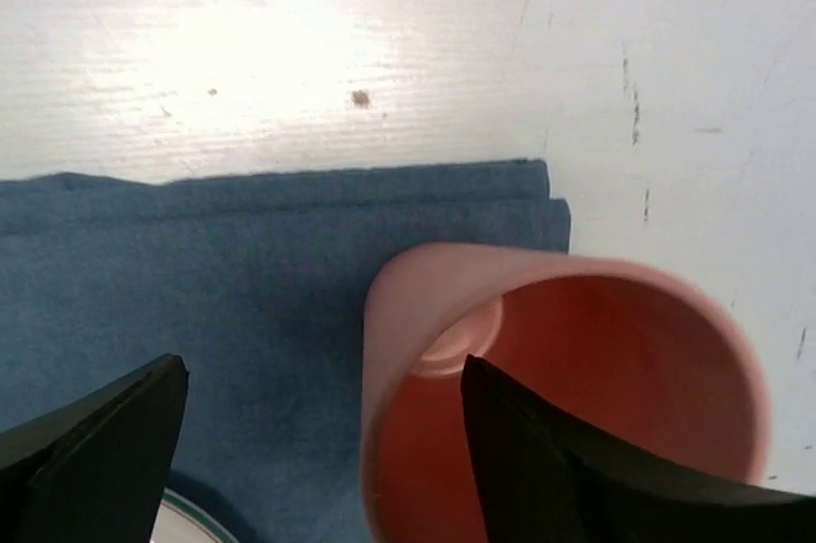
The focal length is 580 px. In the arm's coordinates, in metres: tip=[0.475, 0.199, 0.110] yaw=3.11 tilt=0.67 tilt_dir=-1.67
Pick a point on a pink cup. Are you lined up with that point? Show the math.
Pink cup: pixel (615, 341)
Where the gripper would land if lowered vertically: (319, 303)
Gap right in the image ~ 0.082 m
Gap up in the image ~ 0.006 m, after correcting for the viewing angle (in raw pixels, the point is below the landing spot)
Image right, in the arm's axes = (cos(yaw), sin(yaw)) = (cos(3.11), sin(3.11)) = (-1.000, 0.032)
Image up, in the arm's axes = (-sin(yaw), cos(yaw)) = (-0.032, -1.000)
Move = gap right * image right + gap up * image up = 0.082 * (-1.000, 0.032) + 0.006 * (-0.032, -1.000) = (-0.082, -0.003) m
New position = tip + move = (0.475, 0.199) + (-0.082, -0.003) = (0.393, 0.196) m
Length of the move = sqrt((-0.082)**2 + (-0.003)**2) = 0.082 m
Lined up (within 0.02 m)? 0.082 >= 0.02, so no
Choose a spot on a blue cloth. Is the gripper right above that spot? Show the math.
Blue cloth: pixel (31, 291)
Where the gripper would land if lowered vertically: (319, 303)
Gap right in the image ~ -0.111 m
Gap up in the image ~ 0.005 m
Image right, in the arm's axes = (cos(yaw), sin(yaw)) = (cos(3.11), sin(3.11)) = (-1.000, 0.032)
Image up, in the arm's axes = (-sin(yaw), cos(yaw)) = (-0.032, -1.000)
Move = gap right * image right + gap up * image up = -0.111 * (-1.000, 0.032) + 0.005 * (-0.032, -1.000) = (0.111, -0.009) m
New position = tip + move = (0.475, 0.199) + (0.111, -0.009) = (0.586, 0.190) m
Length of the move = sqrt(0.111**2 + (-0.009)**2) = 0.111 m
Lined up (within 0.02 m)? 0.111 >= 0.02, so no
